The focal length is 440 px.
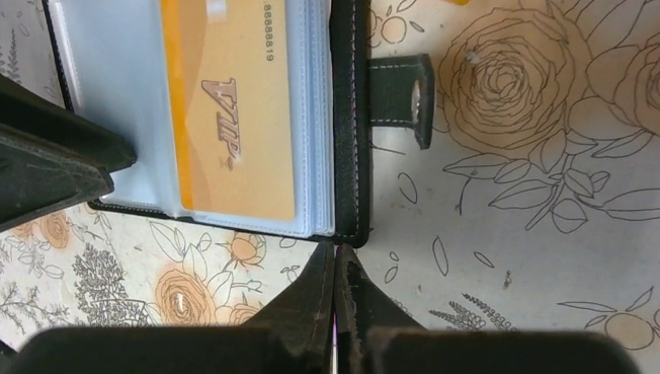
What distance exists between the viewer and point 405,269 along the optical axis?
15.0cm

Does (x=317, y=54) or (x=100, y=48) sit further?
(x=100, y=48)

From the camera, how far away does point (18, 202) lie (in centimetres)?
17.3

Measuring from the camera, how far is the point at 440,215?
0.14m

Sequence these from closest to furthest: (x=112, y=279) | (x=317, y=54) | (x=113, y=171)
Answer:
(x=317, y=54)
(x=113, y=171)
(x=112, y=279)

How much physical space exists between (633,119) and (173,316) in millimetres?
206

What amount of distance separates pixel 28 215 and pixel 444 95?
165mm

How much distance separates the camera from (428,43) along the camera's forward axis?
0.438 ft

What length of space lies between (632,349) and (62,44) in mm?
251

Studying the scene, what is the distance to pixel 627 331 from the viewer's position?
12.0cm

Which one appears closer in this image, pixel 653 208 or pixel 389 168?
pixel 653 208

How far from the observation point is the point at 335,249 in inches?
5.45

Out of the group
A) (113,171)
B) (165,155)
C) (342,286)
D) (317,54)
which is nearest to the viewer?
(342,286)

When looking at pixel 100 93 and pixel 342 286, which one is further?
pixel 100 93

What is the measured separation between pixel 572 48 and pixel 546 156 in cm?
2.9

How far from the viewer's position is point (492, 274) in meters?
0.14

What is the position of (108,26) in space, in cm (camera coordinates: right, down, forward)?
(-9.3, -6.7, 18.6)

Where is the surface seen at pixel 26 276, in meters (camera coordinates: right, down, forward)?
(-0.197, 0.058, 0.284)

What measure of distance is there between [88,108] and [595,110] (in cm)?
20.5

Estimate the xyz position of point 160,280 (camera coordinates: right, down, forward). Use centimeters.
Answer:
(-8.4, 4.6, 21.7)

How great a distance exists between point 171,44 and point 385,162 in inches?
3.67

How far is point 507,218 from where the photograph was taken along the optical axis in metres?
0.13

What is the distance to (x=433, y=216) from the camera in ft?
0.47
